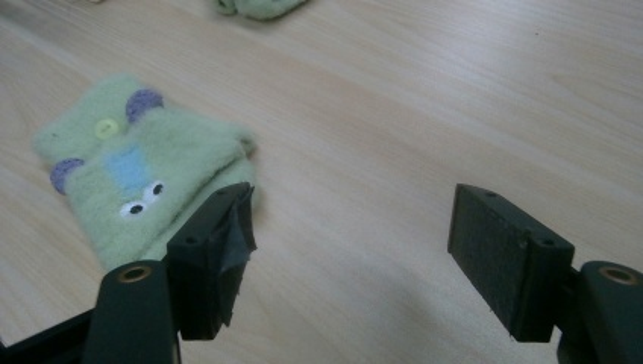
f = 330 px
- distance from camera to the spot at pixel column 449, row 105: 17.5 cm.
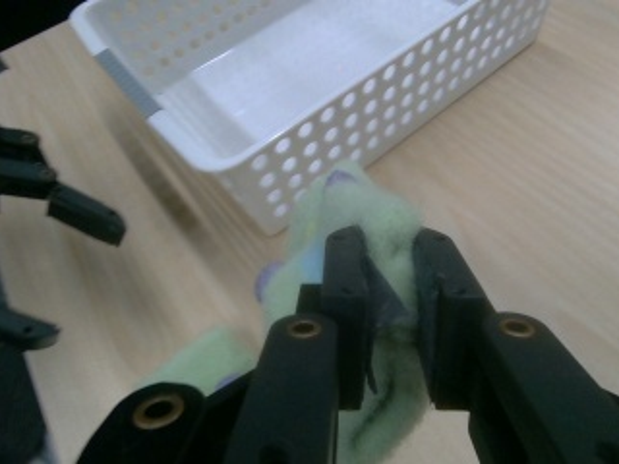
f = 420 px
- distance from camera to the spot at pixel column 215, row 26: 36.9 cm.
